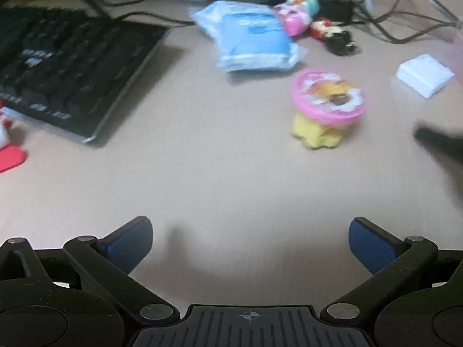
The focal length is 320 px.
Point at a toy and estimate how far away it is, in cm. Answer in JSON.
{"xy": [327, 103], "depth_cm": 22.0}
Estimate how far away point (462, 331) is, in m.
0.046
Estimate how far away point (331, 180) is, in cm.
22.7
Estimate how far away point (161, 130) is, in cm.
24.4
